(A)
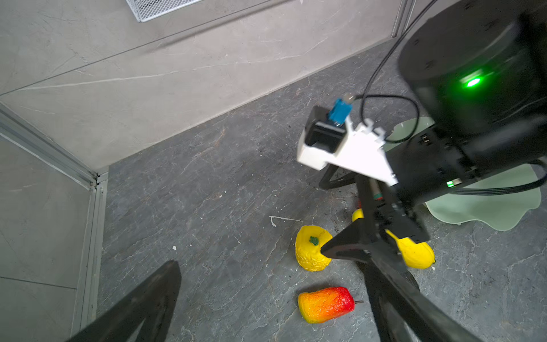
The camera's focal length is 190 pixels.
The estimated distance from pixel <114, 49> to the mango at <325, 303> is 64 centimetres.
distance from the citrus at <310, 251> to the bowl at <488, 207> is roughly 33 centimetres
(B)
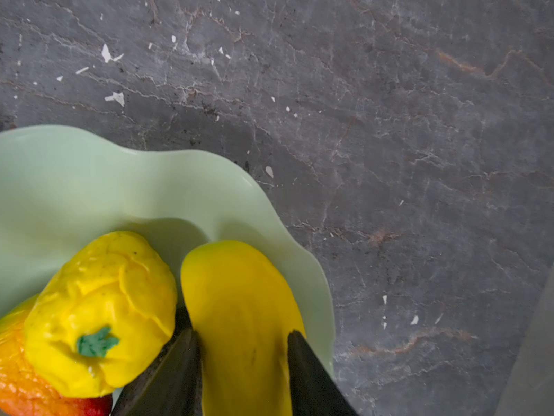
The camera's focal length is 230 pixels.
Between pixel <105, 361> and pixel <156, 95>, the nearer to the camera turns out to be pixel <105, 361>.
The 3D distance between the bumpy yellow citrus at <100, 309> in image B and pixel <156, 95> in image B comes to 12 centimetres.
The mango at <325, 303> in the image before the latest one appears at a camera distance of 28 centimetres.
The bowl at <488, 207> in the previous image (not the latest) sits 34 centimetres from the camera.
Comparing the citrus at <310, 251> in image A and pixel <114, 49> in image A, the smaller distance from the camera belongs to the citrus at <310, 251> in image A.
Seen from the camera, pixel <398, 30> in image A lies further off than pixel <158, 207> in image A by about 27 centimetres.
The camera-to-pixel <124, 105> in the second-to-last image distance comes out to 51 centimetres.
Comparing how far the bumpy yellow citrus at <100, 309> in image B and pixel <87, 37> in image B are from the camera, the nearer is the bumpy yellow citrus at <100, 309> in image B.
